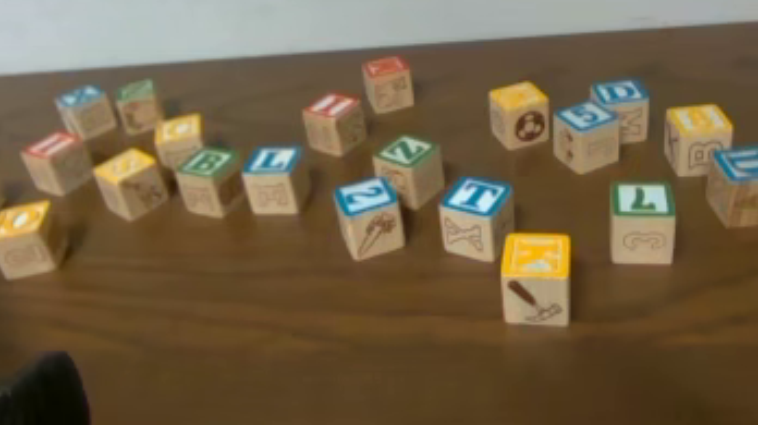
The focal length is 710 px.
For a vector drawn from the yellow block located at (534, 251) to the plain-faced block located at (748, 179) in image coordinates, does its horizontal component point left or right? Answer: right
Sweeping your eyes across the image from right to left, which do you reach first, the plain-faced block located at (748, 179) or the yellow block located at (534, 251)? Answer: the plain-faced block
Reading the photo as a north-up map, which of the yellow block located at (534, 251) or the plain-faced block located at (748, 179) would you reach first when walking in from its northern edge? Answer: the plain-faced block
